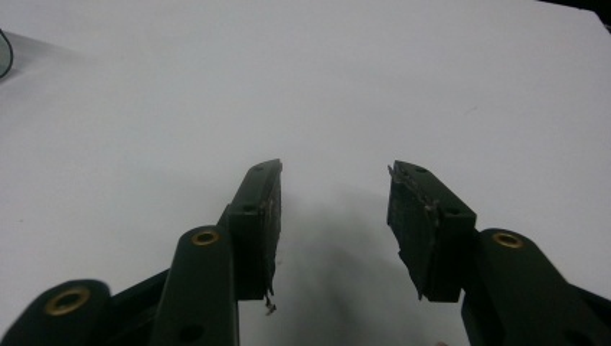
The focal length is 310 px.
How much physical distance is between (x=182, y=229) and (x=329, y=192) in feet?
0.210

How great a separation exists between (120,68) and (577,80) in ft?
0.993

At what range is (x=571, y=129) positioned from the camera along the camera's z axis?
0.184 meters

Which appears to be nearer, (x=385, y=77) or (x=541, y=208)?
(x=541, y=208)

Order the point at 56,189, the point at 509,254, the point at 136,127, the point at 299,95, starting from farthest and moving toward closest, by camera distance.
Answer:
the point at 299,95
the point at 136,127
the point at 56,189
the point at 509,254

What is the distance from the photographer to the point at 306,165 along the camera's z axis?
0.496 feet

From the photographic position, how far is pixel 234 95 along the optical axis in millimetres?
178

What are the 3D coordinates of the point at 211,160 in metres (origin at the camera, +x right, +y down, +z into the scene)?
(-0.044, -0.006, 0.148)

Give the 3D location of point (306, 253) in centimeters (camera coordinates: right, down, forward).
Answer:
(0.0, 3.2, 12.3)

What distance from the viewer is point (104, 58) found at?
19.1 cm

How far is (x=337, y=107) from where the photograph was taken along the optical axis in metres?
0.179

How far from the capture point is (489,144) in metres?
0.170

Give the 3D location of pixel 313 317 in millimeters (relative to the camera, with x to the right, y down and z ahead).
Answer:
(3, 51, 109)

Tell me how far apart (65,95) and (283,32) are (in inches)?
5.58

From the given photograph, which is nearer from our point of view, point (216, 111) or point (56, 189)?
point (56, 189)

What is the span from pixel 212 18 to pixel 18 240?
18.6 centimetres

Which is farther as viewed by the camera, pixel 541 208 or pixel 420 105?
pixel 420 105

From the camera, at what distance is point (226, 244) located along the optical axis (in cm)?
6.8

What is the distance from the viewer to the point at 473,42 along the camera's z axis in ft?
0.789

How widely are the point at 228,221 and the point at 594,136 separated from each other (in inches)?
8.63

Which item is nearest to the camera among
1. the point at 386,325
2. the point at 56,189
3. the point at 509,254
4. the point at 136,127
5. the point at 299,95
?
the point at 509,254

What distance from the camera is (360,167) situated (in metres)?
0.153

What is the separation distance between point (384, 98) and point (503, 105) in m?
0.076
